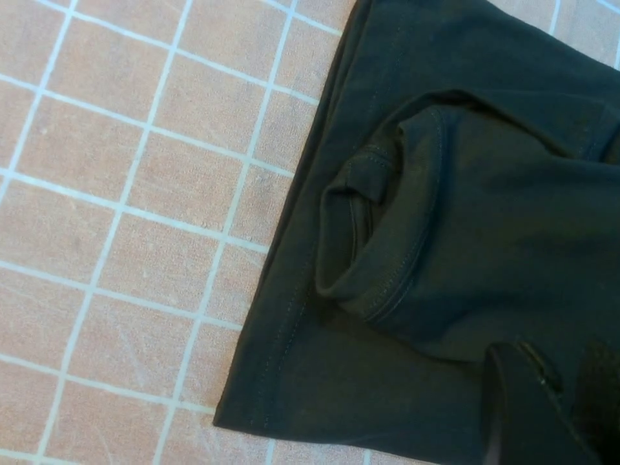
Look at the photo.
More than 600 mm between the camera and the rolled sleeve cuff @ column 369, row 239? no
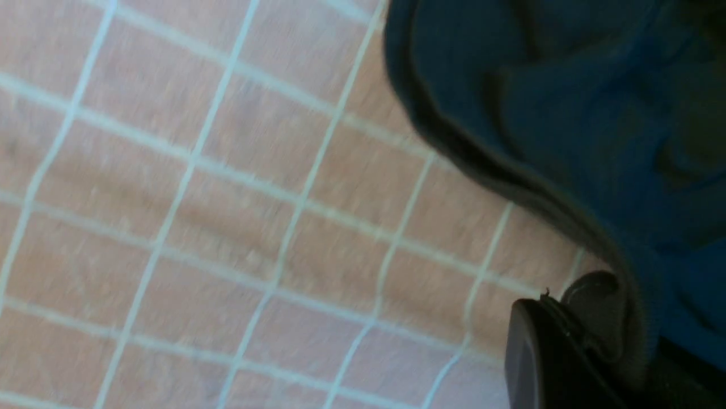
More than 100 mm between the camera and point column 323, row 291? yes
